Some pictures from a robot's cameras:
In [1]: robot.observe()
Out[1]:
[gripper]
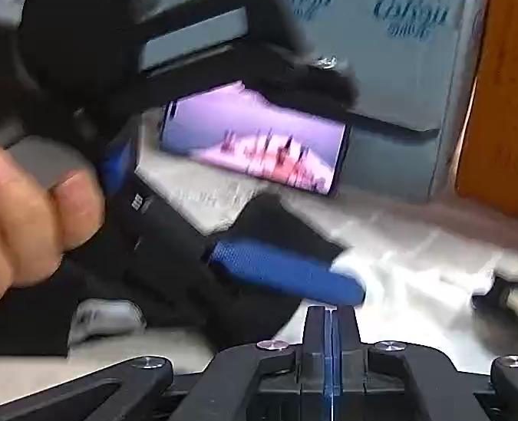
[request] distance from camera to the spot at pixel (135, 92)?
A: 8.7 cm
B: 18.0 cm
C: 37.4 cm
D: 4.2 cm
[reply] B
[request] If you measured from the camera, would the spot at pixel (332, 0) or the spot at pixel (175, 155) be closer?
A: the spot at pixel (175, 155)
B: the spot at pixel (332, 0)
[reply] B
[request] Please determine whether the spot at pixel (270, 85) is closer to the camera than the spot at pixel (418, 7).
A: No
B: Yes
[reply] B
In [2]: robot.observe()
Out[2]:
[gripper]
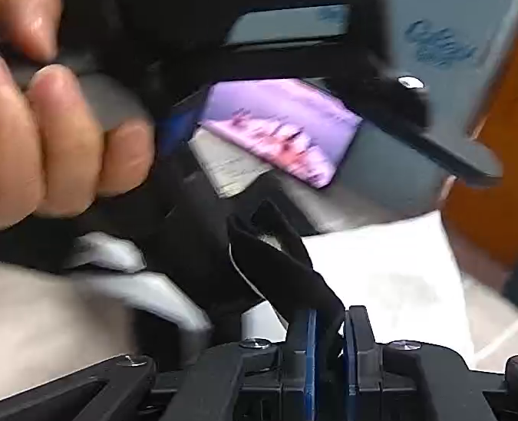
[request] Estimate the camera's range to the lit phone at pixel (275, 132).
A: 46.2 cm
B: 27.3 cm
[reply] A
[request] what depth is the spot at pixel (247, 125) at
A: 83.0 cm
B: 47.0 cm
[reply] B
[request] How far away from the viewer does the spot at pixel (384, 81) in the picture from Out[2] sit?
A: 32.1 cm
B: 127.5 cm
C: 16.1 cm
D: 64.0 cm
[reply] C
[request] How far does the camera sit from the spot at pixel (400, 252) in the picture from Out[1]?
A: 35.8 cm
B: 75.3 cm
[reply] A
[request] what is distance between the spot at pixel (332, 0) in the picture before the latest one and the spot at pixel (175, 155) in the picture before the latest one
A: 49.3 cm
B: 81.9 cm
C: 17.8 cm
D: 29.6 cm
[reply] C
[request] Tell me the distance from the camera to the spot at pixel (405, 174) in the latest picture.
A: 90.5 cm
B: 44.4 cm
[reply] B
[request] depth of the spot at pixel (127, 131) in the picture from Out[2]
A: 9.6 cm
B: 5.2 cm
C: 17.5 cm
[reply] C
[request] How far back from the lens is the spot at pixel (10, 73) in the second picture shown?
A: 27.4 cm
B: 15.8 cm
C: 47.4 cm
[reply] B
